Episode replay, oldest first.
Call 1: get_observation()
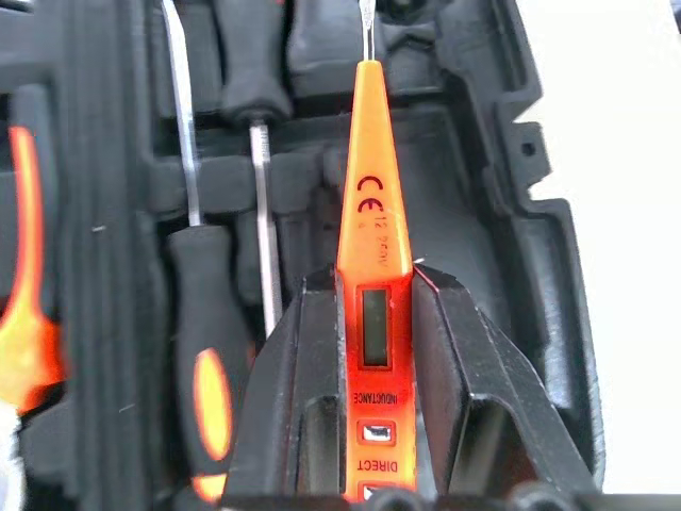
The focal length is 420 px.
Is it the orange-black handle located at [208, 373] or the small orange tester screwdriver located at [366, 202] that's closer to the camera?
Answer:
the small orange tester screwdriver
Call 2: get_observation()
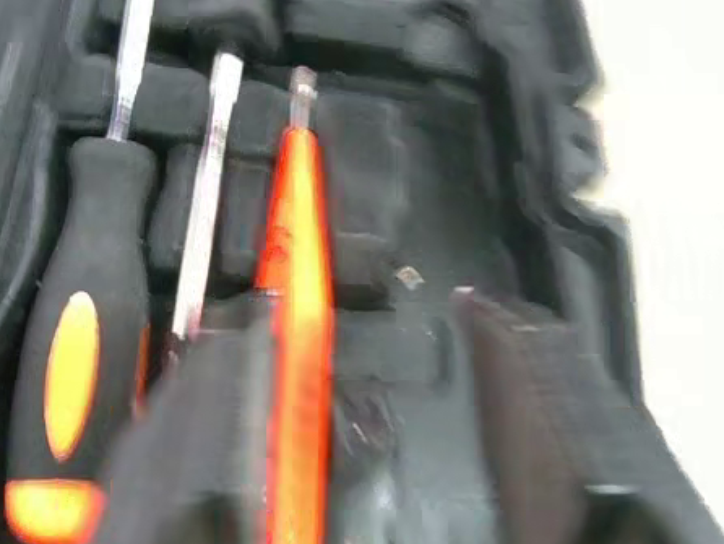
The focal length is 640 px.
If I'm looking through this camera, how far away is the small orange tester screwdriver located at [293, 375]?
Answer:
0.134 meters
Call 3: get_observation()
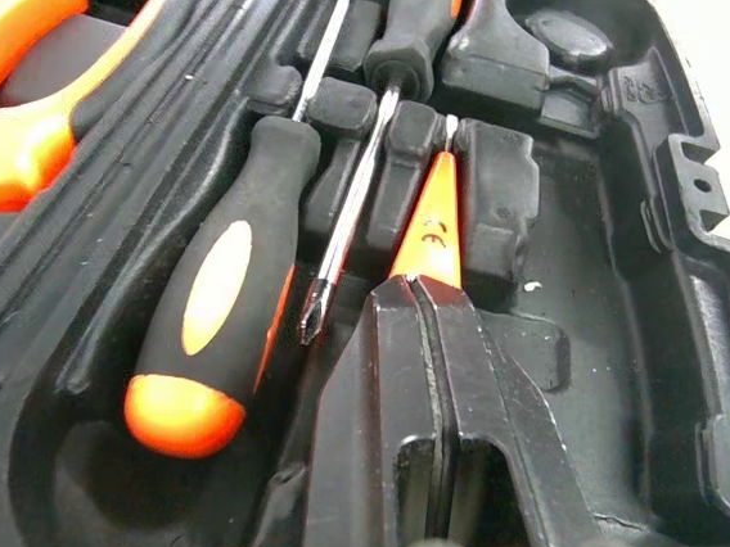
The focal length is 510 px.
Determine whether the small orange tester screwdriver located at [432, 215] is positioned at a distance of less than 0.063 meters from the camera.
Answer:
no
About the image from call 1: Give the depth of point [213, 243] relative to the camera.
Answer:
0.133 meters
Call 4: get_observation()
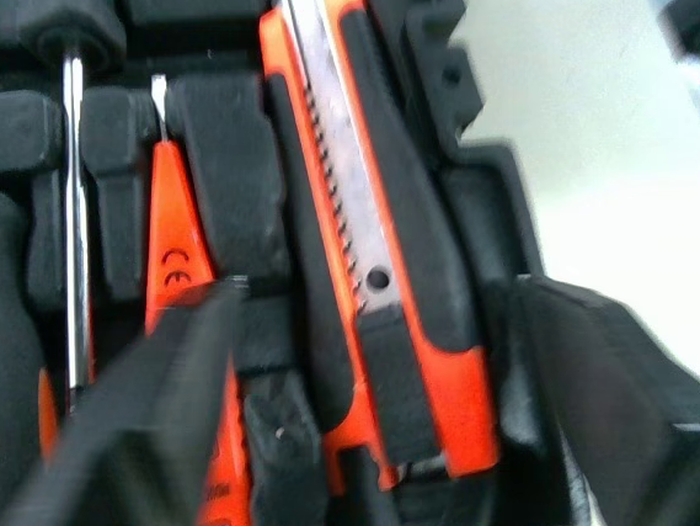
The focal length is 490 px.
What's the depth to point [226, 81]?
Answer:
0.114 meters
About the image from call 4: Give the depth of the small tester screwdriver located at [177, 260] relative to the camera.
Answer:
0.103 meters
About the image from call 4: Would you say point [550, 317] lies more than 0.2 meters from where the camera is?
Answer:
no
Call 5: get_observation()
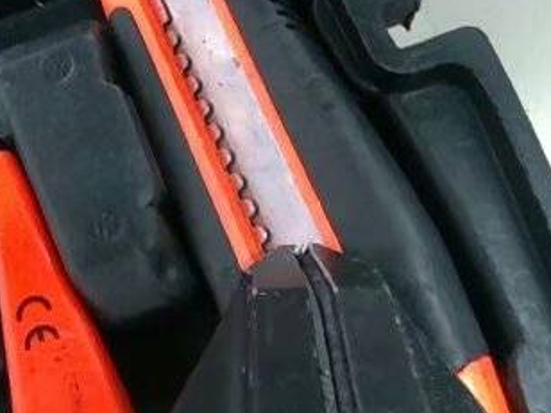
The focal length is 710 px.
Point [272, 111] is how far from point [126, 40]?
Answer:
0.031 meters
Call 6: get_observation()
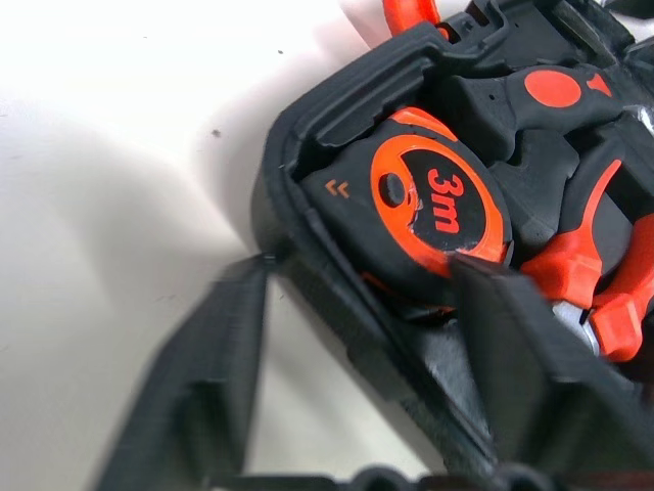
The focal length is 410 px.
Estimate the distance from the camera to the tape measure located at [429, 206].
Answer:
0.109 meters
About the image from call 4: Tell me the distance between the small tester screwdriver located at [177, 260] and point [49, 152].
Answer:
0.036 meters
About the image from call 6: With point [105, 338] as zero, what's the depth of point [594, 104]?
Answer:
0.063 meters
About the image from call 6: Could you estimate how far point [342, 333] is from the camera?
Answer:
0.104 meters
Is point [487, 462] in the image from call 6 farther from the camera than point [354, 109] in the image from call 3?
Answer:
no
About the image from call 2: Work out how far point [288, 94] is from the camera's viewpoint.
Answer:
0.156 meters
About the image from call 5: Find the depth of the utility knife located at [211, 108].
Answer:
0.116 meters
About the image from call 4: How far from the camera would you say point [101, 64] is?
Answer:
0.119 meters
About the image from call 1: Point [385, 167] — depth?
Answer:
0.092 meters
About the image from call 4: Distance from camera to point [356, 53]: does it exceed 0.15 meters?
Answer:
no
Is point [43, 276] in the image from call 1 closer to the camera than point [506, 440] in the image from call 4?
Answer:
no
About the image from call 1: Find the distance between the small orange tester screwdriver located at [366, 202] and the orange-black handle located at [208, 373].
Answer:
0.071 meters
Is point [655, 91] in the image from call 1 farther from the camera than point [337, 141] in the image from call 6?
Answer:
yes
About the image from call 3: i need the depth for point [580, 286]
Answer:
0.134 meters
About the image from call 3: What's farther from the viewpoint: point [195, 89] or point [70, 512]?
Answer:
point [195, 89]
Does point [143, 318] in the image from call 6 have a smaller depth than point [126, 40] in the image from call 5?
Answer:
yes
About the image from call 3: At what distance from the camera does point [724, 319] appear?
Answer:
0.115 meters
